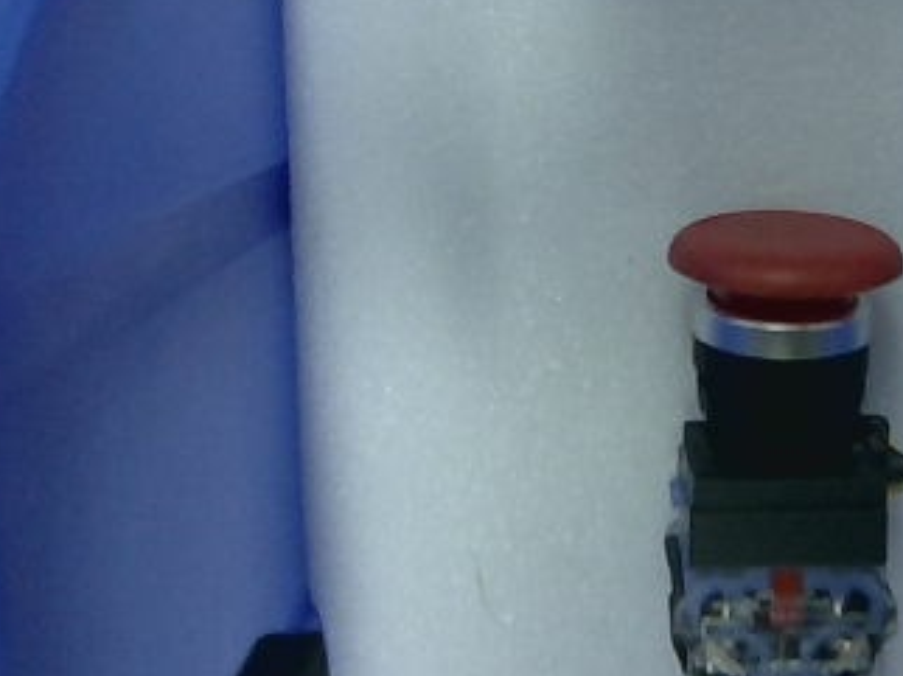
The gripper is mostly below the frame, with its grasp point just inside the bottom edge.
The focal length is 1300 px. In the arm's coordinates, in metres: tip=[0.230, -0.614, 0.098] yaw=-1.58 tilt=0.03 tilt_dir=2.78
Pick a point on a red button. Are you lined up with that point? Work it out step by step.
Red button: pixel (769, 262)
Going straight down, the gripper lands at: (714, 498)
Gap right in the image ~ 0.009 m
Gap up in the image ~ 0.040 m
Image right, in the arm's axes = (cos(yaw), sin(yaw)) = (cos(-1.58), sin(-1.58)) = (-0.009, -1.000)
Image up, in the arm's axes = (-sin(yaw), cos(yaw)) = (1.000, -0.009)
Move = gap right * image right + gap up * image up = 0.009 * (-0.009, -1.000) + 0.040 * (1.000, -0.009) = (0.040, -0.009) m
Target = tip + move = (0.230, -0.614) + (0.040, -0.009) = (0.270, -0.623) m
Distance to move = sqrt(0.040**2 + (-0.009)**2) = 0.041 m
Lined up (within 0.02 m)? 0.041 >= 0.02, so no
